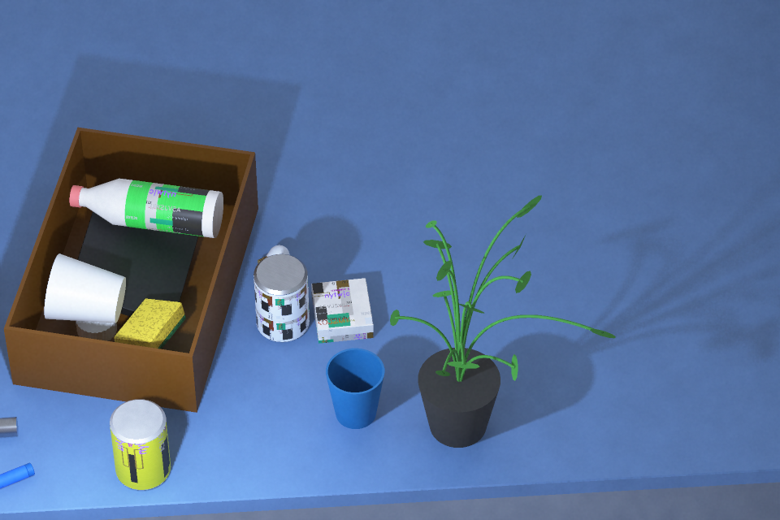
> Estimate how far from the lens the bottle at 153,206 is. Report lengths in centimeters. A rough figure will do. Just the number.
393
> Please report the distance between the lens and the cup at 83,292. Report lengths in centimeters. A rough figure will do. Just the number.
384
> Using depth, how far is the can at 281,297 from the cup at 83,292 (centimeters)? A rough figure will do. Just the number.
27
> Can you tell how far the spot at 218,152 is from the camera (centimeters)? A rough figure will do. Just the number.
403
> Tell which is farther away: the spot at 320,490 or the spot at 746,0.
spot at 746,0
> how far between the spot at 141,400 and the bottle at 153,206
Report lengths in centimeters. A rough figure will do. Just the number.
32
